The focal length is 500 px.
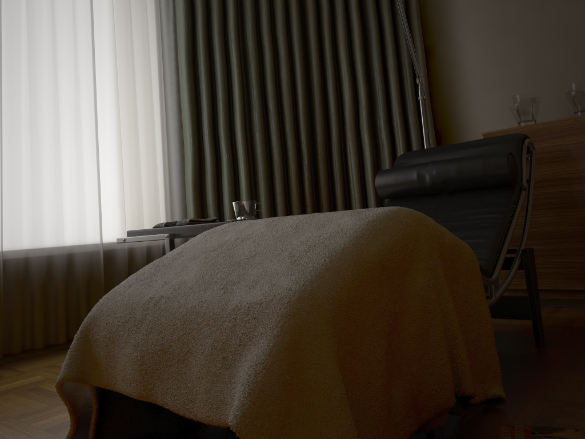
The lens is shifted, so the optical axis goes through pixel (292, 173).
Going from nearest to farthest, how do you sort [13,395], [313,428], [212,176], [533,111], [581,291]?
[313,428]
[13,395]
[581,291]
[533,111]
[212,176]

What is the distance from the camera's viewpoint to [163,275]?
3.72 feet

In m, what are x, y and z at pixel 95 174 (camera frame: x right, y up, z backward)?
(-0.99, 0.00, -2.53)

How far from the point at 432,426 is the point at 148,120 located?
2.27m

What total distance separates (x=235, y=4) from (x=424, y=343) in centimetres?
247

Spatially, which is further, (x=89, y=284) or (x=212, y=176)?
(x=212, y=176)

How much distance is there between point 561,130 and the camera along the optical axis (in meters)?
2.43

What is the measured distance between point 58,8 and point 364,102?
1742mm

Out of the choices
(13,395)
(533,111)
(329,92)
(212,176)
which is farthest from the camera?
(329,92)

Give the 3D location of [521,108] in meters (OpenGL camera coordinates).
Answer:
(1.20, 0.34, -2.64)

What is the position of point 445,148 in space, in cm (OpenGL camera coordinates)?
(67, 11, -222)

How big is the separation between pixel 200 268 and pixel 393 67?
2.33 metres

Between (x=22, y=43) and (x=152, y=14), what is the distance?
0.82m

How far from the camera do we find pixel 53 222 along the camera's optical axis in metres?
2.36

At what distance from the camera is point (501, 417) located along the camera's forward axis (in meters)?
1.19

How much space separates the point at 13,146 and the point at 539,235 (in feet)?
8.21

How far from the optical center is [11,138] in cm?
226

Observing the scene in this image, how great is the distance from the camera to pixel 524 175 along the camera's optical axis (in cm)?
197

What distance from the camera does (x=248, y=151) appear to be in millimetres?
2996

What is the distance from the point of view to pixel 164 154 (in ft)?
9.55

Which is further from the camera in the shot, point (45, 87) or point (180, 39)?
point (180, 39)

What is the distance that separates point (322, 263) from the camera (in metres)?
0.91

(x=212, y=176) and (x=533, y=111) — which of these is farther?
(x=212, y=176)
